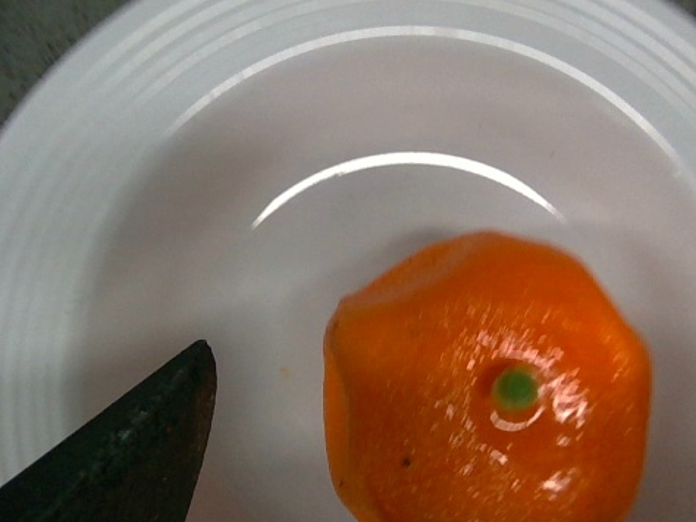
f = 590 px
Measured from the fingertips, the orange at 488,412 is 1 centimetre away.
